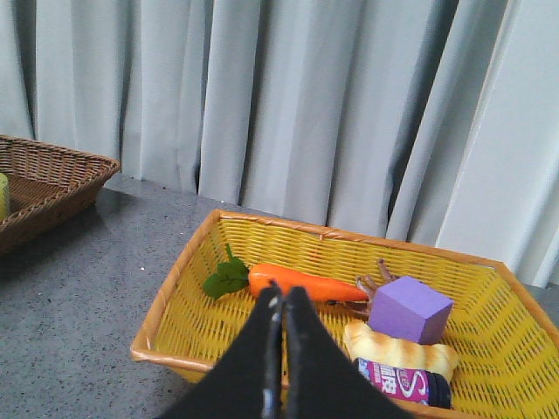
**Question:** Please tell me the depth of the surface at column 2, row 350 as seen from the camera. Use centimetres. Roughly is fine.
**Answer:** 39 cm

**Question:** Depth reading at the surface at column 255, row 230 (centimetres)? Roughly is fine.
**Answer:** 58 cm

**Question:** what is distance of the surface at column 37, row 44 to the camera
Use centimetres. Roughly is fine.
**Answer:** 75 cm

**Question:** Which is nearer to the camera, would you say: the surface at column 319, row 244 or the surface at column 48, row 103?
**Answer:** the surface at column 319, row 244

